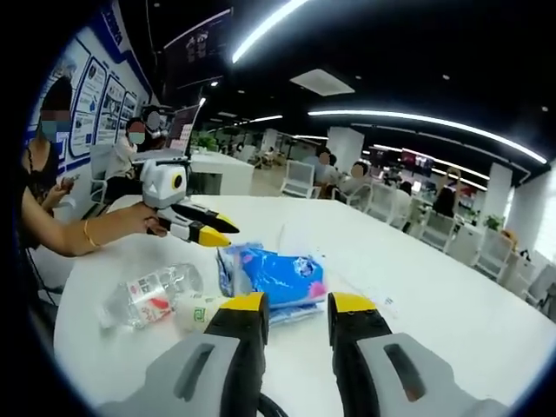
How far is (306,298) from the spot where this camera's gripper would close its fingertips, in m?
0.136

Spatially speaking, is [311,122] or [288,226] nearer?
[288,226]

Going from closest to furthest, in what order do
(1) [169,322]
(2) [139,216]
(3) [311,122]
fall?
(1) [169,322], (2) [139,216], (3) [311,122]

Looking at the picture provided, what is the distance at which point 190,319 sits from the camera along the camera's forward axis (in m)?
0.148

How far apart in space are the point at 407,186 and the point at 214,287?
2.900m

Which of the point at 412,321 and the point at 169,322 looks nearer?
the point at 169,322

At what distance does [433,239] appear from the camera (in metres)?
2.025

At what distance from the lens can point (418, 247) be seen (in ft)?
2.205

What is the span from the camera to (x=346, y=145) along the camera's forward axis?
178.65 inches

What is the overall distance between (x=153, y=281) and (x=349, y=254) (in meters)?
0.474

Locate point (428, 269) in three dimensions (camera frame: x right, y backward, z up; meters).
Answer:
(0.451, -0.476, -0.197)

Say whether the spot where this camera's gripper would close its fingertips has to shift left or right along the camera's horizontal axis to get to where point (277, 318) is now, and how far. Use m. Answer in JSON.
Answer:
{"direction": "left", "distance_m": 0.035}

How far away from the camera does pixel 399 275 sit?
1.397 feet

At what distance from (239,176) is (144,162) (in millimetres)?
1920

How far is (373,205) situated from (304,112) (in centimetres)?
359.6

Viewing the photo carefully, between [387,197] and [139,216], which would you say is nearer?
[139,216]

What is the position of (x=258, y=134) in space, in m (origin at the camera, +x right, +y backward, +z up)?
(-1.067, -5.031, 2.278)

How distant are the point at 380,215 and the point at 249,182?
73.24 inches

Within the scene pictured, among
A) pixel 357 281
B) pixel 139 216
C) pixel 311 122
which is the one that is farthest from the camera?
pixel 311 122

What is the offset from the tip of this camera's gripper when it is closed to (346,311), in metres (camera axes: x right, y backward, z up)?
(0.015, 0.047, 0.005)

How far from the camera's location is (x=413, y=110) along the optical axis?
2.915m

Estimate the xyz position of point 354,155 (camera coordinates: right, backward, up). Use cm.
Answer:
(157.4, -455.8, 147.0)

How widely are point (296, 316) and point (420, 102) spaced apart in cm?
401.2

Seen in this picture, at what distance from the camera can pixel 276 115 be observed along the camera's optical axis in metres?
5.002

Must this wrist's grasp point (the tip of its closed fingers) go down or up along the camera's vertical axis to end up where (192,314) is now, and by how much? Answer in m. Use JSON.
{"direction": "down", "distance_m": 0.056}

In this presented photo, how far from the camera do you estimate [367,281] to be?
0.383 metres

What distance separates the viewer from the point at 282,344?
0.201m
